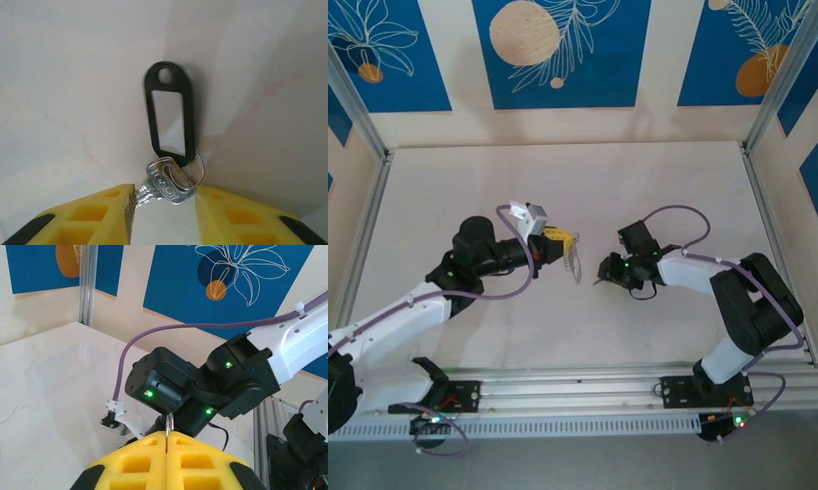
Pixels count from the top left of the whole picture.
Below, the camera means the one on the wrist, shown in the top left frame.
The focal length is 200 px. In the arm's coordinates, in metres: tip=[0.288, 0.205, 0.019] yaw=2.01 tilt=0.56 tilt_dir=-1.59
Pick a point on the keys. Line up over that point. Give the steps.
Keys: at (165, 185)
Where the gripper would land: (170, 189)
Gap right in the image ≈ -0.002 m
Gap up in the image ≈ 0.002 m
Image right, in the arm's axes = (cos(yaw), sin(yaw)) = (cos(2.01), sin(2.01)) = (-0.425, 0.905)
Image up, in the arm's axes = (-sin(yaw), cos(yaw)) = (-0.905, -0.425)
Move = gap right × image right + gap up × image up = -0.002 × (-0.425, 0.905) + 0.002 × (-0.905, -0.425) = (-0.001, -0.003) m
Goal = tip + move = (0.288, 0.205) + (-0.001, -0.003) = (0.287, 0.202) m
Distance to move = √((-0.001)² + (-0.003)²) = 0.003 m
Lined up before moving (within 0.02 m)? 0.003 < 0.02, so yes
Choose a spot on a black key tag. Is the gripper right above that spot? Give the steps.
Black key tag: at (169, 115)
Where the gripper would land: (170, 189)
Gap right in the image ≈ -0.003 m
Gap up in the image ≈ 0.037 m
Image right, in the arm's axes = (cos(yaw), sin(yaw)) = (cos(2.01), sin(2.01)) = (-0.425, 0.905)
Image up, in the arm's axes = (-sin(yaw), cos(yaw)) = (-0.905, -0.425)
Move = gap right × image right + gap up × image up = -0.003 × (-0.425, 0.905) + 0.037 × (-0.905, -0.425) = (-0.032, -0.018) m
Goal = tip + move = (0.288, 0.205) + (-0.032, -0.018) = (0.256, 0.187) m
Distance to move = √((-0.032)² + (-0.018)²) = 0.037 m
Lined up (within 0.02 m)? 0.037 ≥ 0.02, so no
